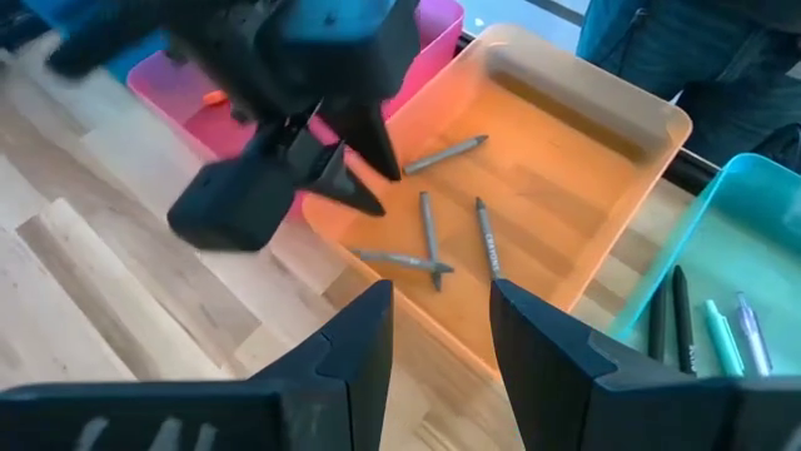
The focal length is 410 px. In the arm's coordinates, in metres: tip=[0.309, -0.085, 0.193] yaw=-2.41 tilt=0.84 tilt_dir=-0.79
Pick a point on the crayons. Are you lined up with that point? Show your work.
Crayons: pixel (429, 238)
Going straight down, the gripper lands at: (439, 385)
Gap right in the picture: about -0.004 m
Gap up in the picture: about 0.114 m
Picture right, in the arm's axes = (cos(yaw), sin(yaw)) = (cos(-2.41), sin(-2.41)) = (-0.744, -0.668)
Picture up, in the arm's axes = (-sin(yaw), cos(yaw)) = (0.668, -0.744)
Move = gap right * picture right + gap up * picture up = -0.004 * (-0.744, -0.668) + 0.114 * (0.668, -0.744) = (0.079, -0.082) m
New position = tip + move = (0.309, -0.085) + (0.079, -0.082) = (0.388, -0.167) m
Distance to move = sqrt(0.079^2 + (-0.082)^2) = 0.114 m
Lined up (within 0.02 m)? 0.114 >= 0.02, so no
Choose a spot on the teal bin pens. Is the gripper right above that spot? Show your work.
Teal bin pens: pixel (719, 328)
Going straight down, the gripper lands at: (439, 385)
Gap right in the picture: about 0.209 m
Gap up in the picture: about 0.037 m
Picture right, in the arm's axes = (cos(yaw), sin(yaw)) = (cos(-2.41), sin(-2.41)) = (-0.744, -0.668)
Picture up, in the arm's axes = (-sin(yaw), cos(yaw)) = (0.668, -0.744)
Move = gap right * picture right + gap up * picture up = 0.209 * (-0.744, -0.668) + 0.037 * (0.668, -0.744) = (-0.131, -0.167) m
New position = tip + move = (0.309, -0.085) + (-0.131, -0.167) = (0.178, -0.252) m
Distance to move = sqrt((-0.131)^2 + (-0.167)^2) = 0.212 m
Lined up (within 0.02 m)? 0.212 >= 0.02, so no
